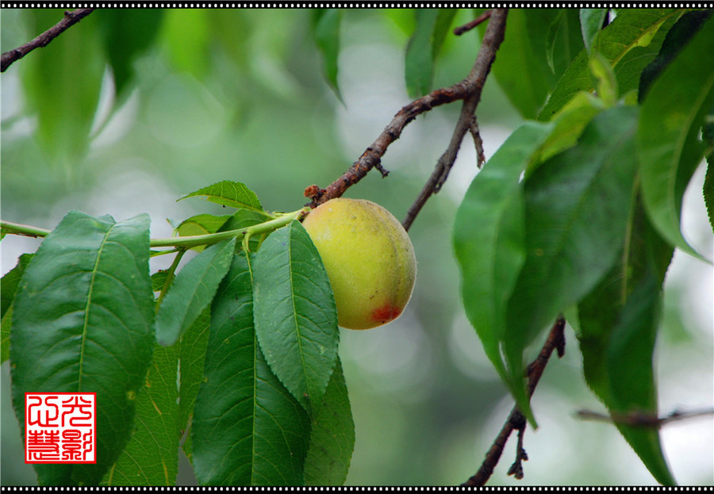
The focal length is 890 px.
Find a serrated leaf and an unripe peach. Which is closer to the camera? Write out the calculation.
Serrated leaf: at (570, 228), depth ≈ 24.9 cm
Unripe peach: at (364, 259), depth ≈ 32.8 cm
Depths: 24.9 < 32.8
Closer: serrated leaf
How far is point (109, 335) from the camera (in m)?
0.29
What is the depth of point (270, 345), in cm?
29.5
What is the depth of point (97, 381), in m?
0.29
